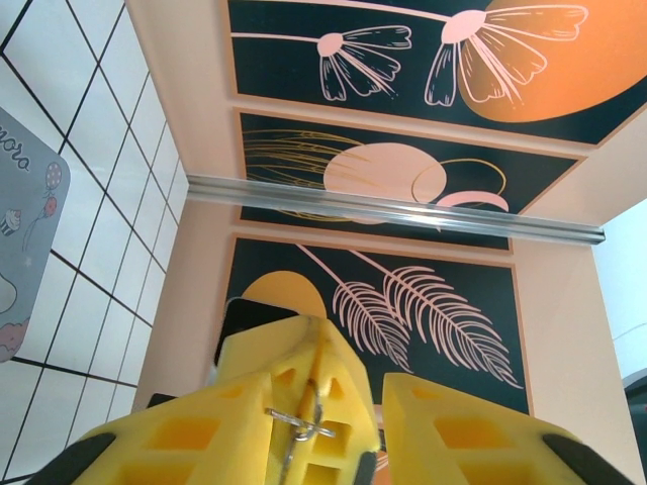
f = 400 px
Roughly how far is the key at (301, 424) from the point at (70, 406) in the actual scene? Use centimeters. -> Roughly 46.5 centimetres.
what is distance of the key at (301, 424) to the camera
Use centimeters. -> Roughly 10.5 centimetres.
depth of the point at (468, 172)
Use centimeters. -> Roughly 77.3 centimetres.
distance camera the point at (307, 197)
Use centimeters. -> Roughly 88.3 centimetres.
